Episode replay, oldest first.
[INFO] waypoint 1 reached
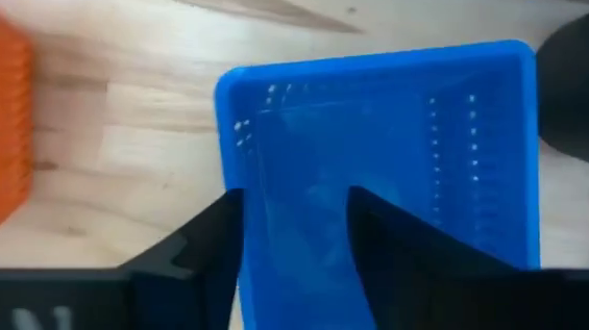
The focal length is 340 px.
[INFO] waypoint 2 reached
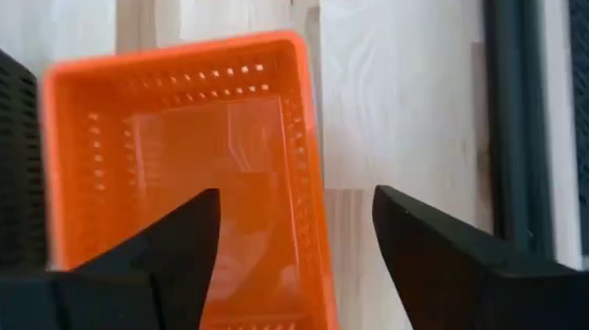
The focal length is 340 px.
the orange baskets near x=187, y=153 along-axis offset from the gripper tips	9.4 cm
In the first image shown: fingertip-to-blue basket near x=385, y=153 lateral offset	5.7 cm right
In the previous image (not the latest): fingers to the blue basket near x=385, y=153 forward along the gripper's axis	7.7 cm
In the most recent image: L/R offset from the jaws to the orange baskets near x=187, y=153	5.6 cm left
